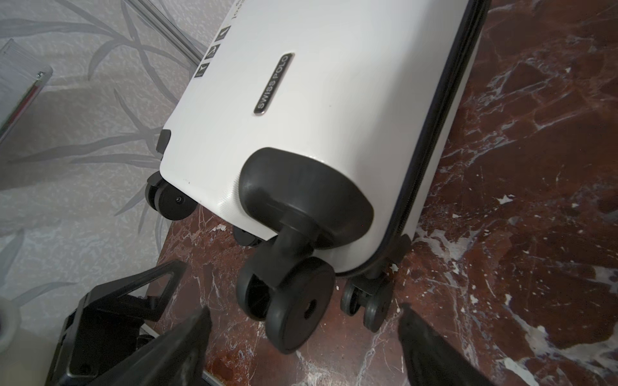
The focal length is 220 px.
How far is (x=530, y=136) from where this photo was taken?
25.6cm

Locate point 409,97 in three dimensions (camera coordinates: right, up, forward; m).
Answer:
(0.078, 0.064, 0.155)

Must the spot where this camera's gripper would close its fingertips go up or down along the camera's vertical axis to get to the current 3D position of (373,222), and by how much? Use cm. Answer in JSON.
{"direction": "up", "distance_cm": 3.2}

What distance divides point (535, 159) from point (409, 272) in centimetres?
18.5

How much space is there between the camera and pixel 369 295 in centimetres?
24.5

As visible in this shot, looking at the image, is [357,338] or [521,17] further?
[521,17]

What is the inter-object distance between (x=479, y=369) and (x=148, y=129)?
81.5cm

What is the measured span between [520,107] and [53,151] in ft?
2.779

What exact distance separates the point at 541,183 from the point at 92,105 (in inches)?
33.32

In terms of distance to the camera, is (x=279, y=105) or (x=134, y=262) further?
(x=134, y=262)

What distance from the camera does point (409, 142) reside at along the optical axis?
0.167 m

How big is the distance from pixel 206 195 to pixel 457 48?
9.62 inches

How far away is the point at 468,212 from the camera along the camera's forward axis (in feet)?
0.864

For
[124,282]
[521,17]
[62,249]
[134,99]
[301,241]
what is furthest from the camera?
[134,99]

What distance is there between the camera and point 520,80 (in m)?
0.281

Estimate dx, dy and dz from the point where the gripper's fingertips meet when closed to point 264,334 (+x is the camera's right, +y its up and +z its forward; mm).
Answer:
(-58, -161, 257)

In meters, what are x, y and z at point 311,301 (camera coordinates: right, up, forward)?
(0.007, -0.066, 0.143)

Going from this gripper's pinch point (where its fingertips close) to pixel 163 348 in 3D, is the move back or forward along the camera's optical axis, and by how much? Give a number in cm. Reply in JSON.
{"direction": "back", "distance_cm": 2.4}

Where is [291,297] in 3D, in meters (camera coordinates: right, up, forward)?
(-0.005, -0.054, 0.122)

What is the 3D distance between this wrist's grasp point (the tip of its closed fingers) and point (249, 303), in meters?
0.058

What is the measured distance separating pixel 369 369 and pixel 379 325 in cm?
5.8

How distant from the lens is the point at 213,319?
41.8cm

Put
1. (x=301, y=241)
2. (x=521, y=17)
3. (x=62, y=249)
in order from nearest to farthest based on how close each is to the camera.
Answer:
(x=301, y=241), (x=521, y=17), (x=62, y=249)

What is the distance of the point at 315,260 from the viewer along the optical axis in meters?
0.140

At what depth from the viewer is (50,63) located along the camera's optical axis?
476 mm

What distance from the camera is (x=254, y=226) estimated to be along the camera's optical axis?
0.174 m

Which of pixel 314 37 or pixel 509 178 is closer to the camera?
pixel 314 37
